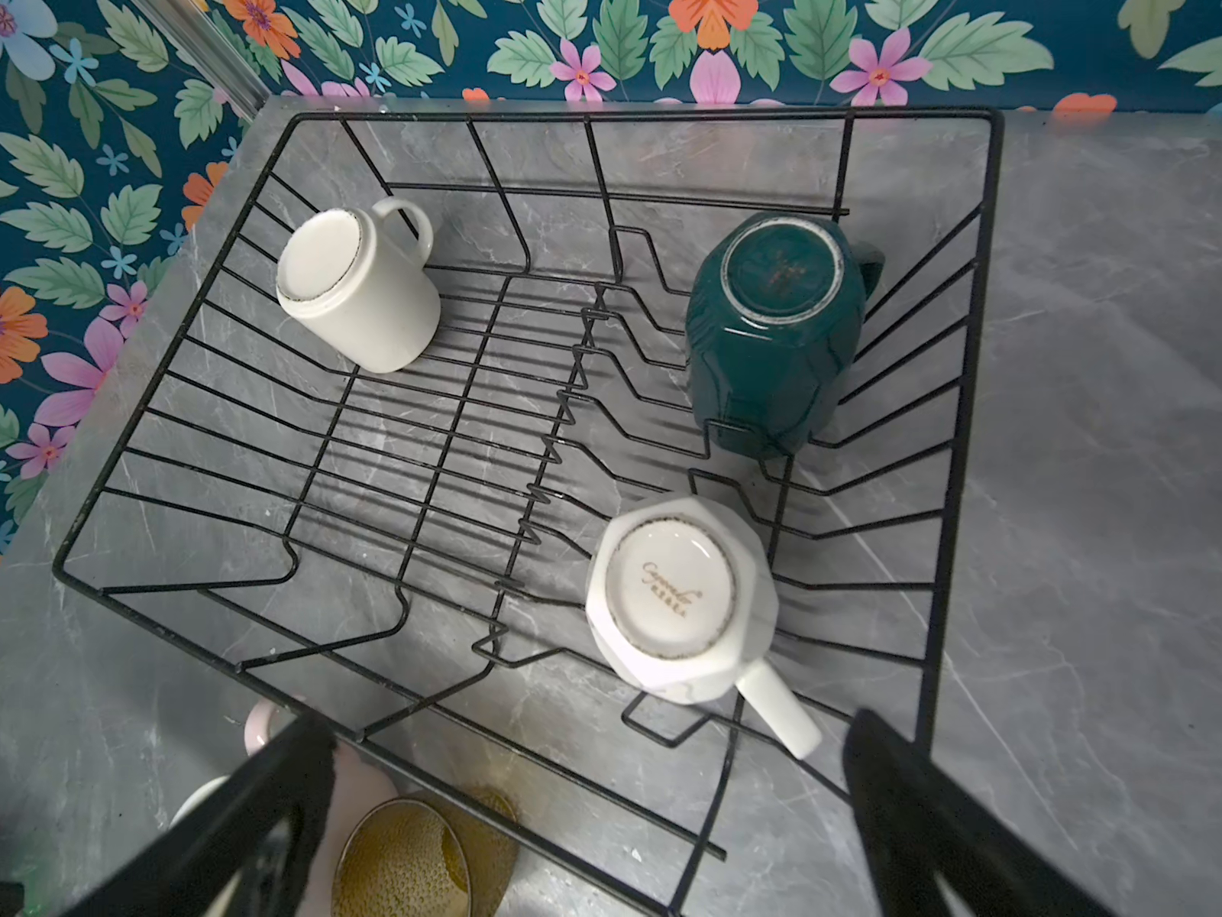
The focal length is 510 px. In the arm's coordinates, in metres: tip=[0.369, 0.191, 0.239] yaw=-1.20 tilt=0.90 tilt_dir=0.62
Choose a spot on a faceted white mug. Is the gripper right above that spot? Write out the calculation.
Faceted white mug: at (680, 611)
Going straight down, the gripper lands at: (690, 702)
Offset right in the picture: about 0.012 m
Offset up in the picture: about 0.031 m
Picture right, in the arm's axes = (cos(yaw), sin(yaw)) = (cos(-1.20), sin(-1.20)) = (0.362, -0.932)
Picture up, in the arm's axes = (-sin(yaw), cos(yaw)) = (0.932, 0.362)
Move = offset right * picture right + offset up * picture up = 0.012 * (0.362, -0.932) + 0.031 * (0.932, 0.362) = (0.033, 0.000) m
Goal = tip + move = (0.369, 0.191) + (0.033, 0.000) = (0.402, 0.191) m
Distance to move = sqrt(0.033^2 + 0.000^2) = 0.033 m
Lined up (within 0.02 m)? 0.033 >= 0.02, so no
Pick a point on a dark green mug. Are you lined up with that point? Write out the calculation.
Dark green mug: at (767, 342)
Going straight down, the gripper lands at: (690, 702)
Offset right in the picture: about 0.053 m
Offset up in the picture: about 0.124 m
Picture right, in the arm's axes = (cos(yaw), sin(yaw)) = (cos(-1.20), sin(-1.20)) = (0.362, -0.932)
Picture up, in the arm's axes = (-sin(yaw), cos(yaw)) = (0.932, 0.362)
Move = offset right * picture right + offset up * picture up = 0.053 * (0.362, -0.932) + 0.124 * (0.932, 0.362) = (0.135, -0.005) m
Goal = tip + move = (0.369, 0.191) + (0.135, -0.005) = (0.504, 0.186) m
Distance to move = sqrt(0.135^2 + (-0.005)^2) = 0.135 m
Lined up (within 0.02 m)? 0.135 >= 0.02, so no
